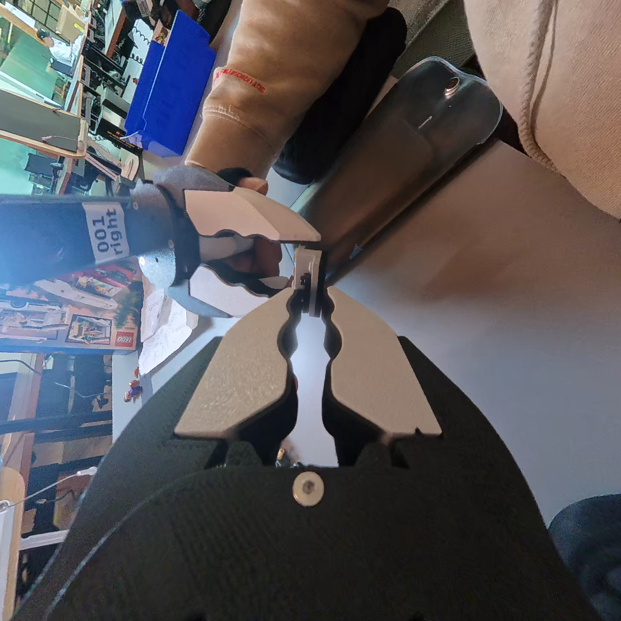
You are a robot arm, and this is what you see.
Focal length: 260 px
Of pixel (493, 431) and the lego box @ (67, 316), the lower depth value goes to pixel (493, 431).
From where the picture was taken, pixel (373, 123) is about 24.3 cm away.
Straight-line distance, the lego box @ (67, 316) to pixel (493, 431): 64.1 cm.
